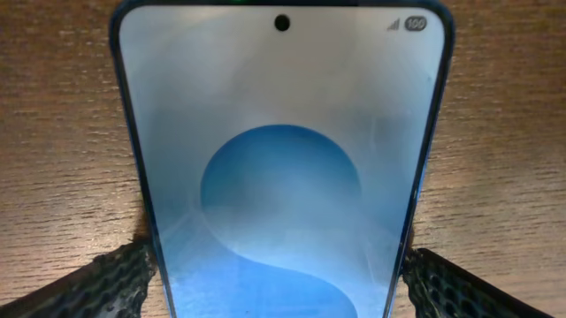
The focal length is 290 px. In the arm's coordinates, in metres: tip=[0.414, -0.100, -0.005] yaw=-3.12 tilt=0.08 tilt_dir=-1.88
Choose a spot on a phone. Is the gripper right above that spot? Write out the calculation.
Phone: at (281, 89)
Where the gripper would land: (280, 261)
Error right in the image ≈ 0.000 m
Error up in the image ≈ 0.057 m
Image right, in the arm's axes = (cos(yaw), sin(yaw)) = (cos(-3.12), sin(-3.12)) = (-1.000, -0.022)
Image up, in the arm's axes = (-sin(yaw), cos(yaw)) = (0.022, -1.000)
Move = error right × image right + error up × image up = 0.000 × (-1.000, -0.022) + 0.057 × (0.022, -1.000) = (0.001, -0.057) m
Goal = tip + move = (0.414, -0.100) + (0.001, -0.057) = (0.415, -0.157) m
Length of the move = √(0.001² + (-0.057)²) = 0.057 m
Lined up (within 0.02 m)? 0.057 ≥ 0.02, so no
